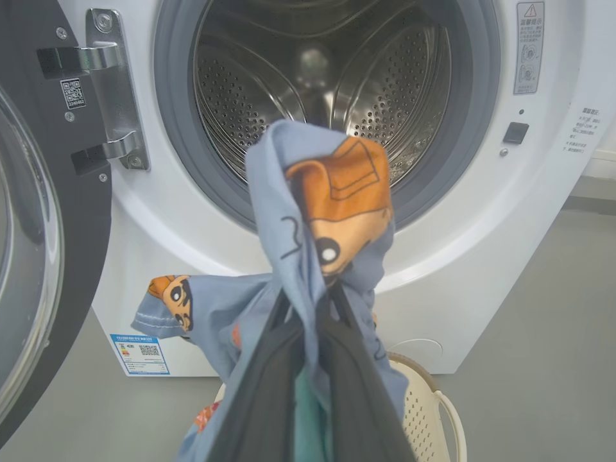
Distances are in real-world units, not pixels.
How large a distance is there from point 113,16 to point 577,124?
43.1 cm

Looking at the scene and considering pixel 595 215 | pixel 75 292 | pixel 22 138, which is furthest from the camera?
pixel 595 215

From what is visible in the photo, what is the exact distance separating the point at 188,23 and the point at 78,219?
181 mm

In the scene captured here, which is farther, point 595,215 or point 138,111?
point 595,215

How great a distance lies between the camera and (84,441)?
0.458m

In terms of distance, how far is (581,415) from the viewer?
1.705 feet

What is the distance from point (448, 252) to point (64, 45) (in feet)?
1.394

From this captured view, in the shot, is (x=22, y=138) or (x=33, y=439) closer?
(x=22, y=138)

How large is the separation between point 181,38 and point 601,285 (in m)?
1.099

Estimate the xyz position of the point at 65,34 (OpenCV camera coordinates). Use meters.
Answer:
(-0.165, -0.134, 0.209)

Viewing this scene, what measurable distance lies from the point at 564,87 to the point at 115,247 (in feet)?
1.628

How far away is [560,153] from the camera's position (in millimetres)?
315

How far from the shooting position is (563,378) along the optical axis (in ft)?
1.889

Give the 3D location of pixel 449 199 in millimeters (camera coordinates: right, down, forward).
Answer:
(168, -37, 366)

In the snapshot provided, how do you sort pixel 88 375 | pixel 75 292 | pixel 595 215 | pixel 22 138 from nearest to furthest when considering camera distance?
pixel 22 138 < pixel 75 292 < pixel 88 375 < pixel 595 215

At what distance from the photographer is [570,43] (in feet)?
0.850

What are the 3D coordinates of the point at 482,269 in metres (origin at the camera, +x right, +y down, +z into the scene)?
(0.235, 0.052, 0.412)

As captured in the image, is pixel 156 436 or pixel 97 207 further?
pixel 156 436

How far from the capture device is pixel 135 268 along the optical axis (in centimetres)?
38.2

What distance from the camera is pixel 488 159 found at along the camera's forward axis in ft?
1.097

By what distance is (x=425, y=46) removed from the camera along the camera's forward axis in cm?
31.0

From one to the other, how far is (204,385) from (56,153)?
448 mm

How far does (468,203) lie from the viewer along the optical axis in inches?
14.44
